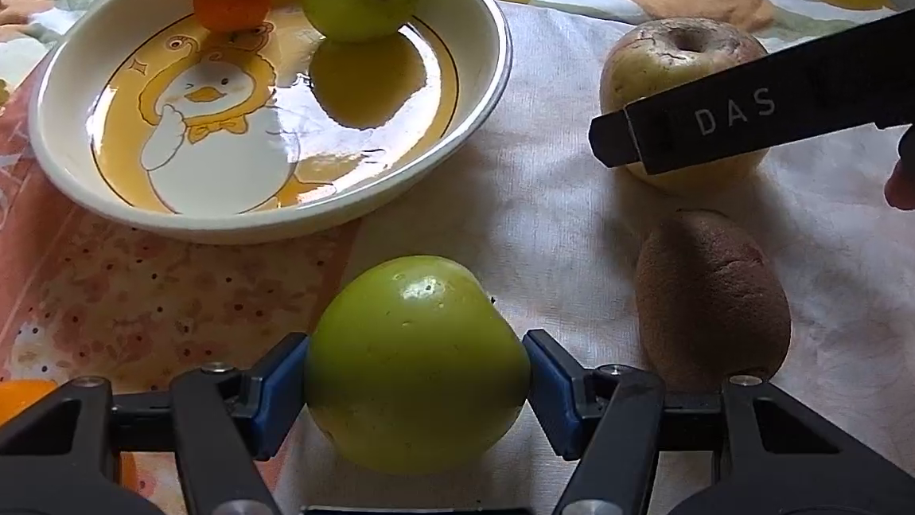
A gripper sweeps horizontally across the image from the right edge to the left edge. Which does it pass first, the yellowish apple near (657, 57) or the large green apple near (418, 377)?
A. the yellowish apple
B. the large green apple
A
If a robot misplaced the large green apple near (418, 377) onto the yellowish apple near (657, 57)'s location, which direction in the image fixes it, left or right?
A. right
B. left
B
Viewed upside down, would the orange near (232, 0) look lower in the photo than the large green apple near (418, 377)?
A. no
B. yes
B
Suppose a sound pulse were emitted from the camera. Which would it hit later, the yellowish apple near (657, 57) or the large green apple near (418, 377)?
A. the yellowish apple
B. the large green apple
A
